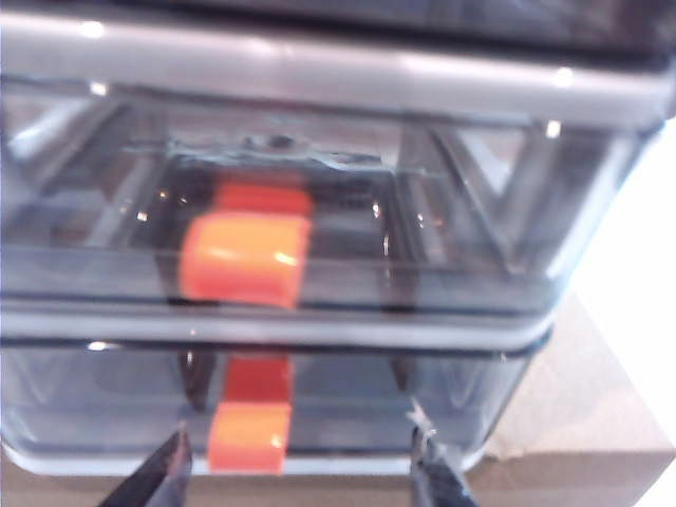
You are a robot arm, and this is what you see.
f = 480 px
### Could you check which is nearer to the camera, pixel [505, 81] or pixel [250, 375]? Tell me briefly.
Pixel [505, 81], it seems.

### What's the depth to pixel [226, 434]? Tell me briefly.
Around 10.7 cm.

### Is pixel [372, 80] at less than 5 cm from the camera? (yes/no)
No

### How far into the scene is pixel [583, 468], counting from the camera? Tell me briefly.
It's roughly 14.7 cm from the lens.

